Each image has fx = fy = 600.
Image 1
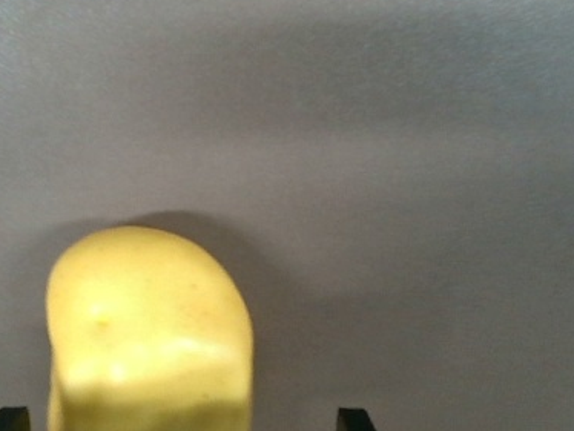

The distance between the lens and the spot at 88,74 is 0.159 meters.
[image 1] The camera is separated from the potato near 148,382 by 0.140 meters.
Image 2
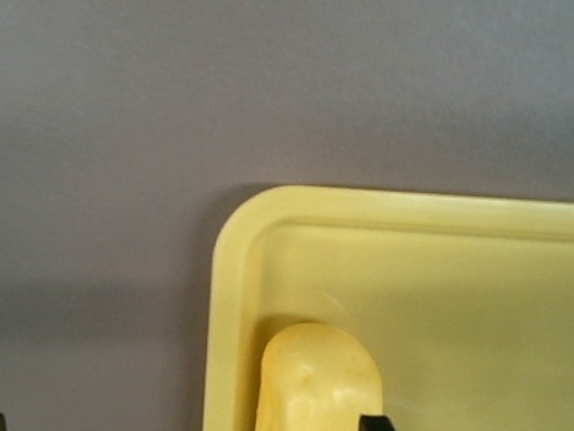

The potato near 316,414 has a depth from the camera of 0.264 meters.
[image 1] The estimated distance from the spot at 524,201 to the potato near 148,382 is 0.120 meters.
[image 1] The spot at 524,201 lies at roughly 0.184 meters from the camera.
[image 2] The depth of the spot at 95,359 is 0.299 meters.
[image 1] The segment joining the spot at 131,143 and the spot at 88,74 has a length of 0.022 meters.
